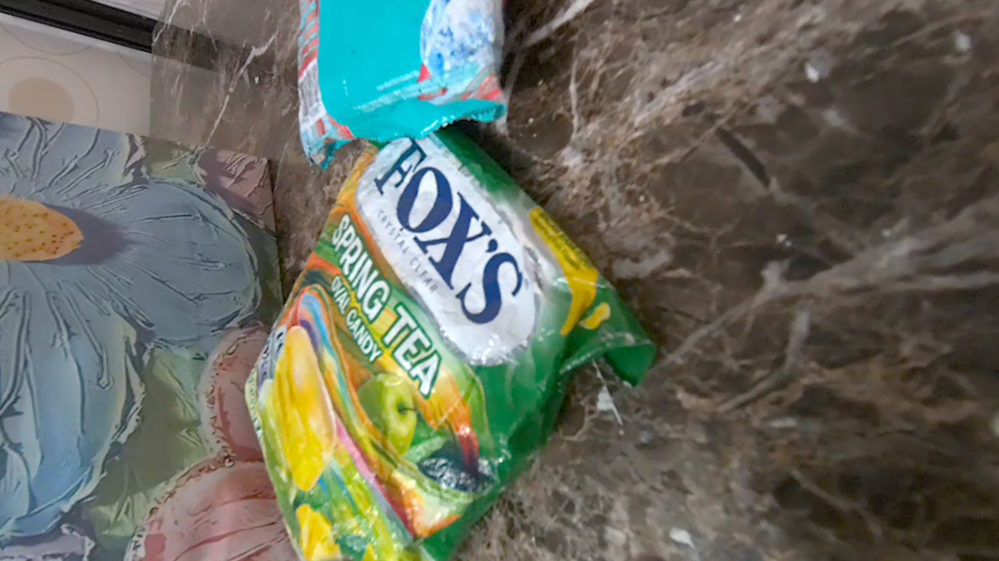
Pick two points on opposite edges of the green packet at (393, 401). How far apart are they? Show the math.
Physical size: about 12.3 cm
Endpoints: (289, 529), (546, 213)
Apparent size = sqrt((546 - 289)^2 + (529 - 213)^2) = 407 px
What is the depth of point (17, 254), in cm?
20.6
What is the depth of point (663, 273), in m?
0.13
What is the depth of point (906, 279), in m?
0.09
